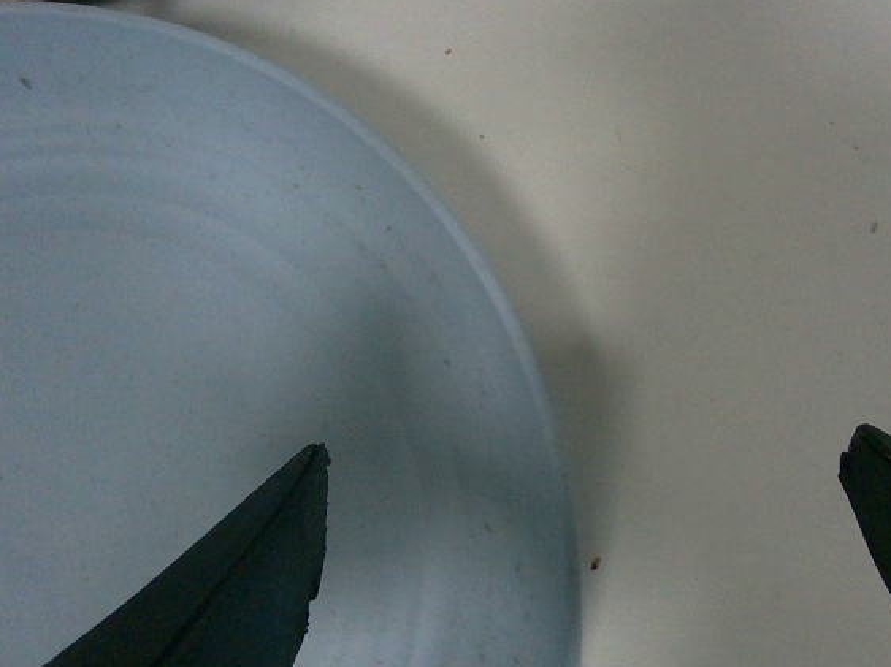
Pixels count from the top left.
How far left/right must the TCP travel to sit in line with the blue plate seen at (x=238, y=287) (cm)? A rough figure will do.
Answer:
Left by 7cm
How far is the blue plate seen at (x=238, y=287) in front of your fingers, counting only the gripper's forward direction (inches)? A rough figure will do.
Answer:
Approx. 2in
